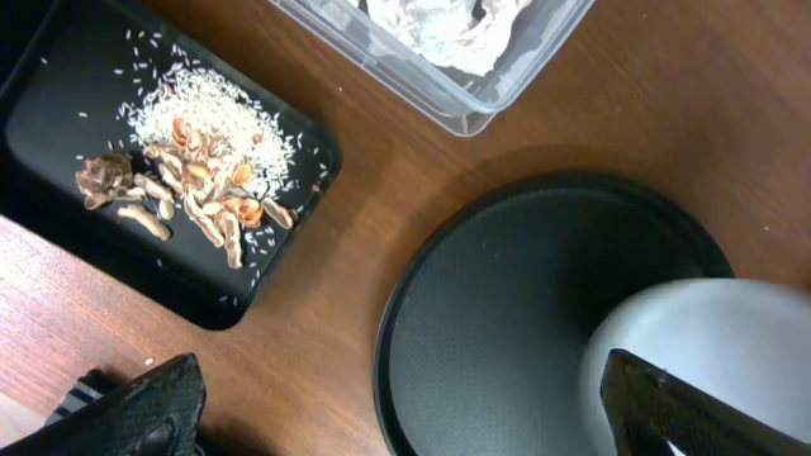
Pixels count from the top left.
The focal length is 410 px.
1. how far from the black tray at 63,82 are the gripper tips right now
39.1 cm away.
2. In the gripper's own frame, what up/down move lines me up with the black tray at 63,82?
Move 3.4 cm up.
